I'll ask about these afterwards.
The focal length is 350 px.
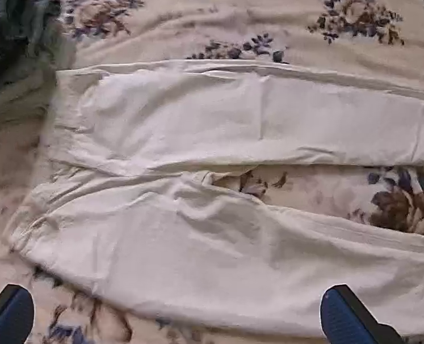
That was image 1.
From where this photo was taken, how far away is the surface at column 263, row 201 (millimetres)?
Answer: The z-distance from the camera to the surface at column 263, row 201 is 512 millimetres.
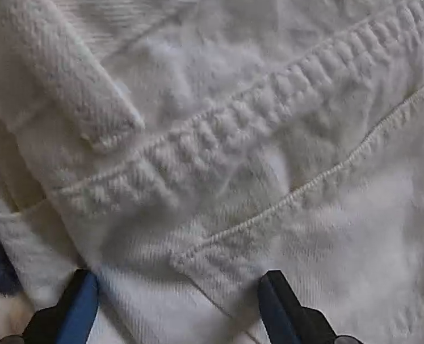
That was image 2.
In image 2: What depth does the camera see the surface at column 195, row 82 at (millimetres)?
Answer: The camera sees the surface at column 195, row 82 at a depth of 91 millimetres.
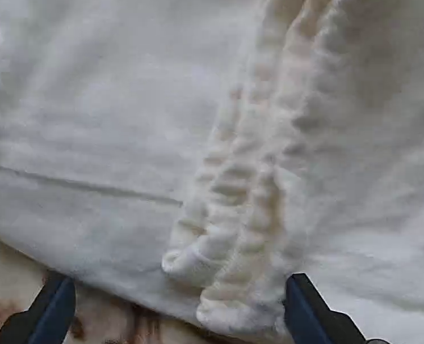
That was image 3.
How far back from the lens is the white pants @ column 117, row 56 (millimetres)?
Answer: In camera coordinates, the white pants @ column 117, row 56 have a depth of 134 millimetres.
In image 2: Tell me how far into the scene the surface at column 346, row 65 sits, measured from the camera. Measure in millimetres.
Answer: The camera's distance to the surface at column 346, row 65 comes out to 104 millimetres.
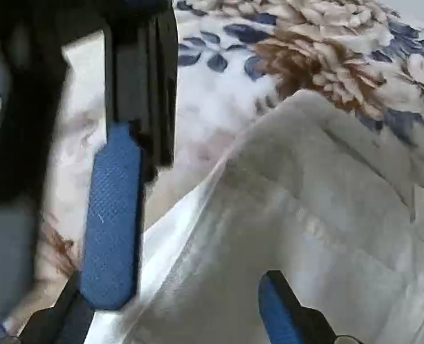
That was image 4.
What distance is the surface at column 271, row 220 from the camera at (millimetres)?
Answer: The surface at column 271, row 220 lies at roughly 172 millimetres from the camera.
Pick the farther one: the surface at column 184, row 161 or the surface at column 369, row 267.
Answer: When the surface at column 184, row 161 and the surface at column 369, row 267 are compared by camera distance, the farther is the surface at column 184, row 161.
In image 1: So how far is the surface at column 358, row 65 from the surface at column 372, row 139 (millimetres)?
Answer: The Euclidean distance from the surface at column 358, row 65 to the surface at column 372, row 139 measures 147 millimetres.
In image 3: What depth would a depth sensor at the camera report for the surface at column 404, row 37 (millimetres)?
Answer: The camera sees the surface at column 404, row 37 at a depth of 127 millimetres.
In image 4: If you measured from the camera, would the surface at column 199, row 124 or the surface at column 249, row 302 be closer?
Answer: Out of the surface at column 199, row 124 and the surface at column 249, row 302, closest to the camera is the surface at column 249, row 302.
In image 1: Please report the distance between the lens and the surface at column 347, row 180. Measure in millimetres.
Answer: From where the picture was taken, the surface at column 347, row 180 is about 511 millimetres away.
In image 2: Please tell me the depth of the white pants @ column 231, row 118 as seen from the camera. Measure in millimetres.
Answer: The white pants @ column 231, row 118 sit 95 millimetres from the camera.
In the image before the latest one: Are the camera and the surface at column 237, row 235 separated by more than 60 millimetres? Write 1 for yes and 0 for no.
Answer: 1
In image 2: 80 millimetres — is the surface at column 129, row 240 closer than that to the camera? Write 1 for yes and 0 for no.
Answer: 0
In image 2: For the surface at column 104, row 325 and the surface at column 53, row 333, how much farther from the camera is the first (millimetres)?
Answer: Along the depth axis, the surface at column 104, row 325 lies beyond the surface at column 53, row 333 by 32 millimetres.
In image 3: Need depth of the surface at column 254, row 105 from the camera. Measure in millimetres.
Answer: The surface at column 254, row 105 has a depth from the camera of 127 millimetres.
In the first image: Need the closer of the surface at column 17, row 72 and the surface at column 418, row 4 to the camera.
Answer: Between the surface at column 17, row 72 and the surface at column 418, row 4, the one that comes first in depth is the surface at column 17, row 72.
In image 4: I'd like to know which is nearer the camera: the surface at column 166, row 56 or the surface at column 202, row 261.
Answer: Between the surface at column 166, row 56 and the surface at column 202, row 261, the lens is nearest to the surface at column 166, row 56.
